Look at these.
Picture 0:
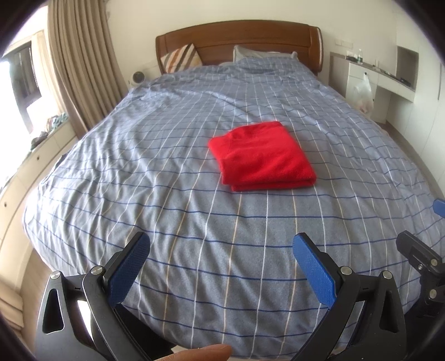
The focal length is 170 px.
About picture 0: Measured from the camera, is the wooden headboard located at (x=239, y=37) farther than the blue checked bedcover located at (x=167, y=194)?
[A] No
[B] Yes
B

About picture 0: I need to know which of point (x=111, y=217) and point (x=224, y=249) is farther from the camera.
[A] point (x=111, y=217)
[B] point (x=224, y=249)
A

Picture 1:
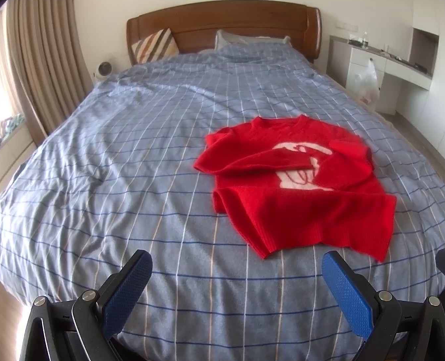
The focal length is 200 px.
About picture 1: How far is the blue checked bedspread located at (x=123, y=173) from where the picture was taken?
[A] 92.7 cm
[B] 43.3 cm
B

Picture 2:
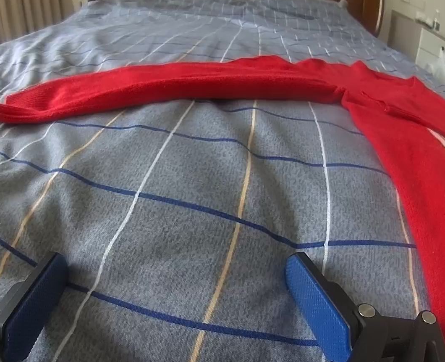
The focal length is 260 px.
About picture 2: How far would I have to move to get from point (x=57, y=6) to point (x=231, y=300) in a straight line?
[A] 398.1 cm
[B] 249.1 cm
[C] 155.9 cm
B

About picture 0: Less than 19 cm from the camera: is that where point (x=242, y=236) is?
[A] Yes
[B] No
B

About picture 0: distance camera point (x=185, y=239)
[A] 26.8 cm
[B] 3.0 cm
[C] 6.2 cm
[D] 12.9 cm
A

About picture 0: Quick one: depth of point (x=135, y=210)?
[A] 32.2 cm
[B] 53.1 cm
A

